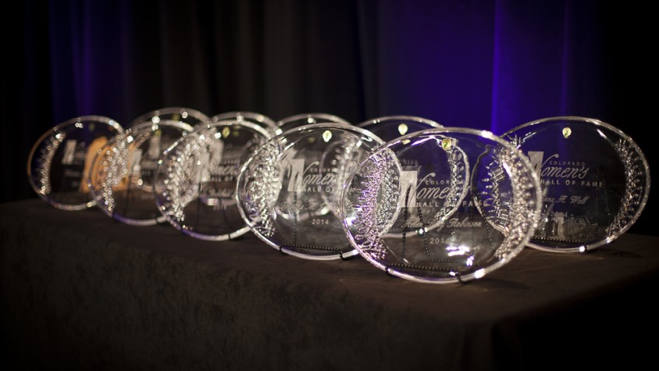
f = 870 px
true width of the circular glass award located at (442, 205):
0.29 meters.
